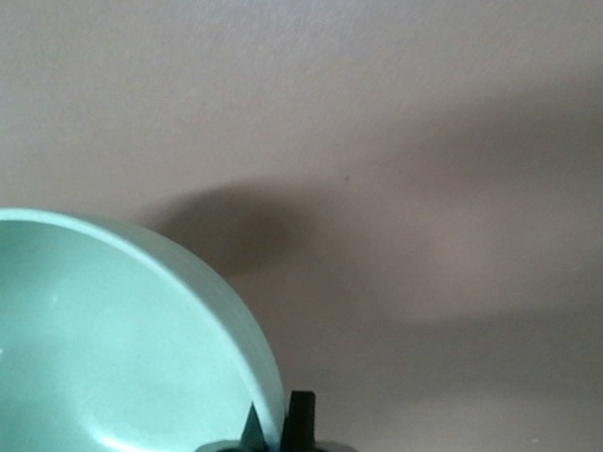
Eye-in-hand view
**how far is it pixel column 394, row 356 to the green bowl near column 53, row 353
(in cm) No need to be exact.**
13

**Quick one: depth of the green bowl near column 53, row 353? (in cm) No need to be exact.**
18

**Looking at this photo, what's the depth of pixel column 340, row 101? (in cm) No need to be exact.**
18

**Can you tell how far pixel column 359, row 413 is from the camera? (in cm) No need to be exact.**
22

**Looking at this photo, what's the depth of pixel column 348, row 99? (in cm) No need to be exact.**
18

